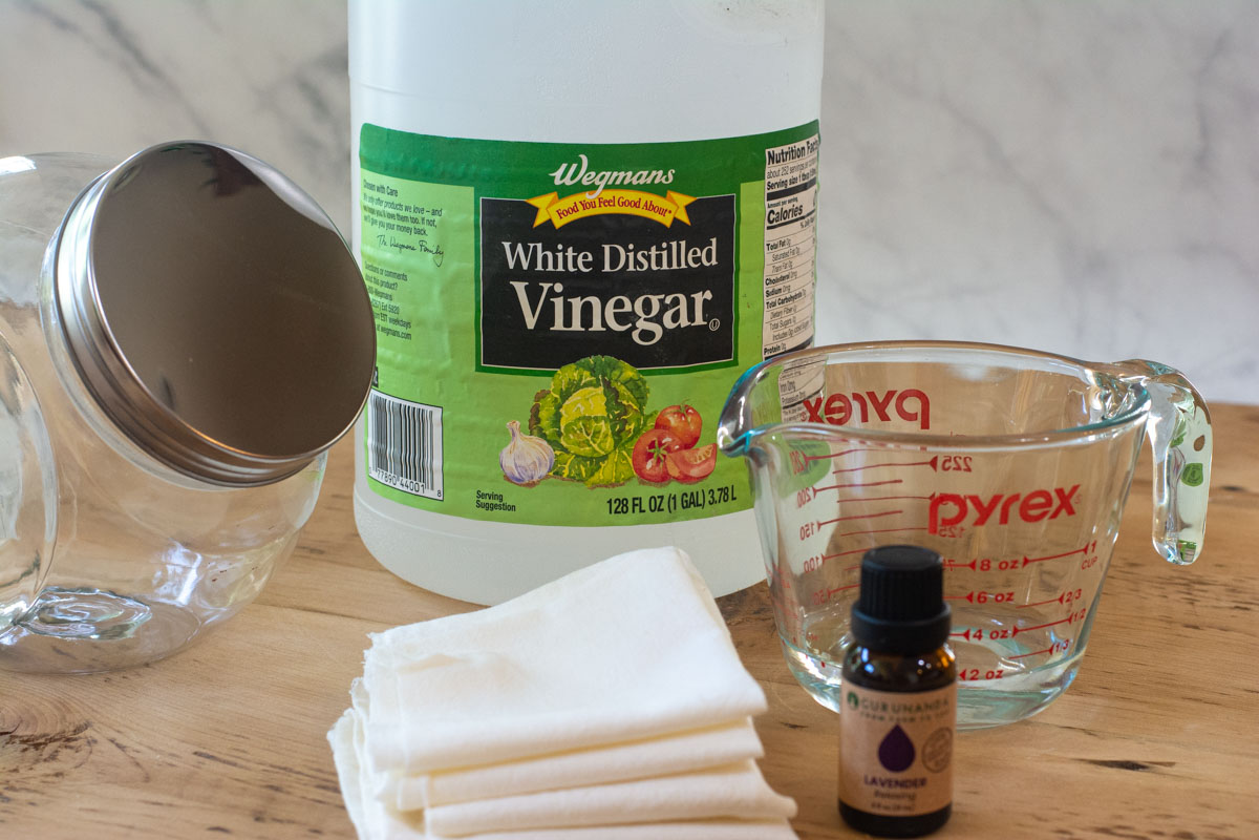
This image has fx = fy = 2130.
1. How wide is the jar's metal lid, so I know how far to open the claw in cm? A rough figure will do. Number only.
10
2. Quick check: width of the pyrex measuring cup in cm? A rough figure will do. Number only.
11
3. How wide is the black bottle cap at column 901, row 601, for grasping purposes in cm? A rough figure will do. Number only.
2
